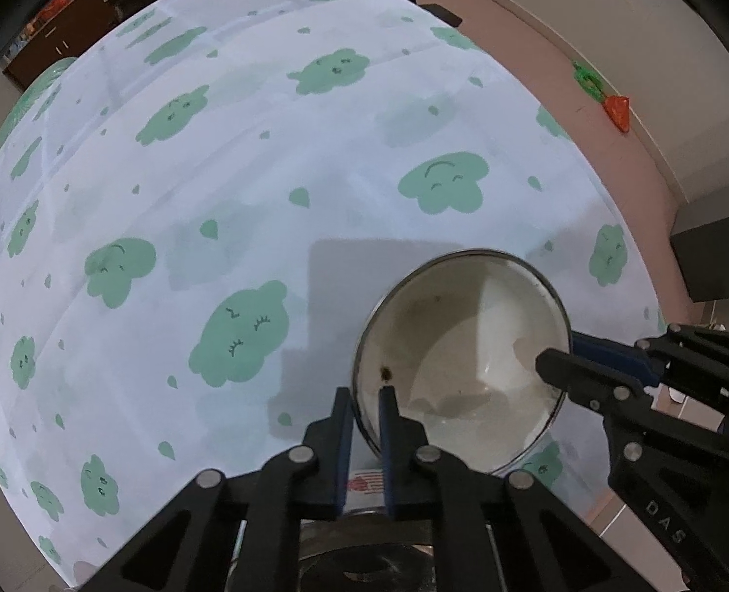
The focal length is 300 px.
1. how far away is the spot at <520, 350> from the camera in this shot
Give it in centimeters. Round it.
About 15 cm.
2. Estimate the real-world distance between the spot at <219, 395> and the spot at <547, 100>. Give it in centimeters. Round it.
About 36 cm.
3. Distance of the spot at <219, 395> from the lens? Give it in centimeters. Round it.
About 15 cm.
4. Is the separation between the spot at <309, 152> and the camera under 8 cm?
No.
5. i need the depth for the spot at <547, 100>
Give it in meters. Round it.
About 0.20 m.
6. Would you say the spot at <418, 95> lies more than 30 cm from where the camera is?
No.
